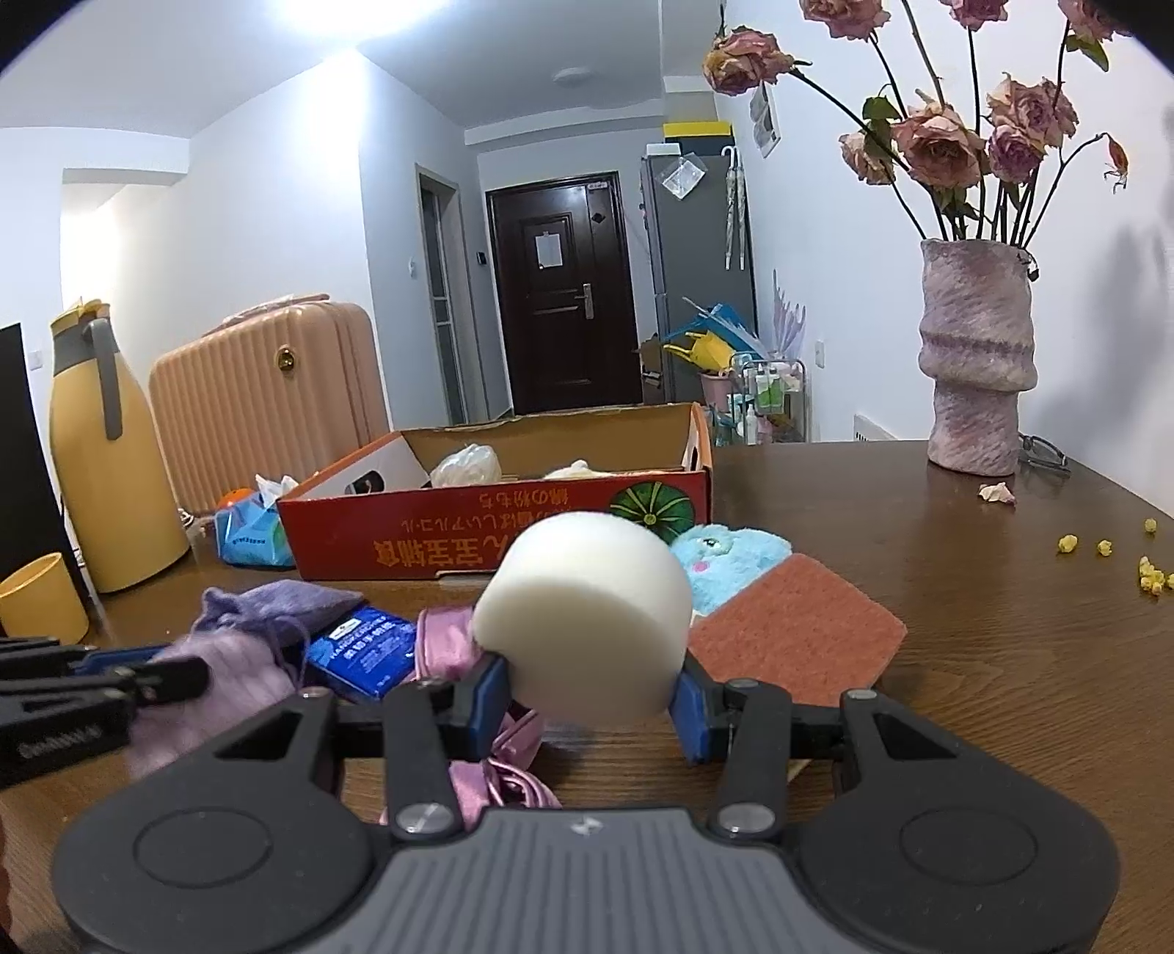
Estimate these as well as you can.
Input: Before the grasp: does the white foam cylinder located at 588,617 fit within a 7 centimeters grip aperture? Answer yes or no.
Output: Yes
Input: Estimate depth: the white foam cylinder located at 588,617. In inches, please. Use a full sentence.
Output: Seen from the camera, the white foam cylinder located at 588,617 lies at a depth of 4.6 inches.
